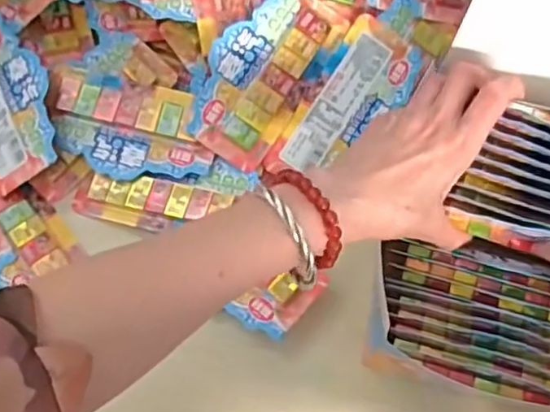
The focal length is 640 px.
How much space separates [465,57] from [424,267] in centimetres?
14.7

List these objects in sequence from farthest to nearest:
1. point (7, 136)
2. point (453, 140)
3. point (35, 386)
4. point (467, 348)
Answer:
point (7, 136)
point (467, 348)
point (453, 140)
point (35, 386)

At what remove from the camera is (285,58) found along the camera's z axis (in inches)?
19.26

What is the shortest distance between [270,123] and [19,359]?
29.7 cm

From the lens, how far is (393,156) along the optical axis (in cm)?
37.7

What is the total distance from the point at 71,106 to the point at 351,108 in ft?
0.740

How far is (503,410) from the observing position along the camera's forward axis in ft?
1.515

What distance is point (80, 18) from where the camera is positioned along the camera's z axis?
538mm

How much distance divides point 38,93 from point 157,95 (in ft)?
0.296

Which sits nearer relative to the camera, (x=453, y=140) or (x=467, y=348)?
(x=453, y=140)

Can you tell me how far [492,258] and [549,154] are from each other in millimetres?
79

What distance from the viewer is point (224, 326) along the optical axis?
0.469 meters

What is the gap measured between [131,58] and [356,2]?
7.42 inches

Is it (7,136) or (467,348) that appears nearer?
(467,348)

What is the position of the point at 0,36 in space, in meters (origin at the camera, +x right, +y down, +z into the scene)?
(-0.219, -0.136, 0.512)

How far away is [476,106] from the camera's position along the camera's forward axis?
0.381m

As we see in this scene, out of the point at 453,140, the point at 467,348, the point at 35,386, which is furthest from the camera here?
the point at 467,348

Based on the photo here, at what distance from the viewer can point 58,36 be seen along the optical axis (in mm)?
525

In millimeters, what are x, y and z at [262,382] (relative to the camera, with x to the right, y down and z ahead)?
(-9, 128, 465)

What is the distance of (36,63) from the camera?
503 millimetres

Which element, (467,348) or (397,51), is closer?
(467,348)

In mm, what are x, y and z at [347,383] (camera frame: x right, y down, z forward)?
(52, 128, 465)

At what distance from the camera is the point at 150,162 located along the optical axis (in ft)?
1.637
